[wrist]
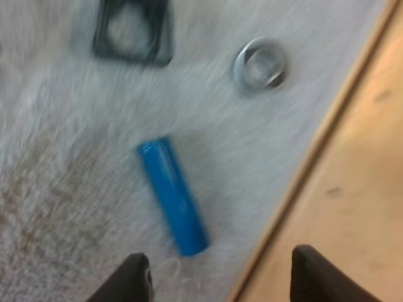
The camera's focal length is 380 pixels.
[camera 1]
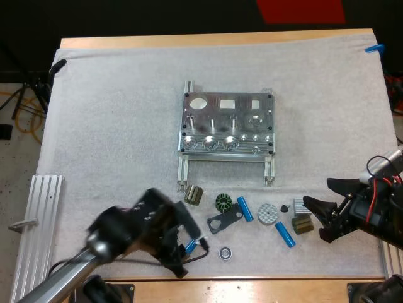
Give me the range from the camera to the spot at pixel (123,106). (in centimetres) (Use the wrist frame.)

21.4

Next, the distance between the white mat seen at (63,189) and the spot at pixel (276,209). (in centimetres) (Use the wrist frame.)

12.2

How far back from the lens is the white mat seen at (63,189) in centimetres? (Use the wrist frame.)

20.6

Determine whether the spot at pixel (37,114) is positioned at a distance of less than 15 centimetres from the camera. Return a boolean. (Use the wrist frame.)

False

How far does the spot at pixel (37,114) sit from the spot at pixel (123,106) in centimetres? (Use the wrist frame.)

4.4

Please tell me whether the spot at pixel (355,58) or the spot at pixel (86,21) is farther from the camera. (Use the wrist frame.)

spot at pixel (355,58)

